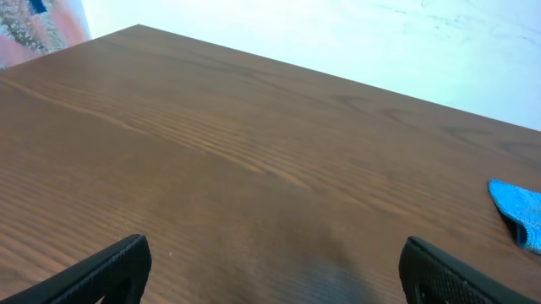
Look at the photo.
- Which way is the cloth at (517, 201) from the gripper, left or right? Reply in plain English.
- It's right for the cloth at (517, 201).
- The cloth at (517, 201): how far in front of the fingers, along the direction the hand points? Reply in plain English.
- About 8.6 in.
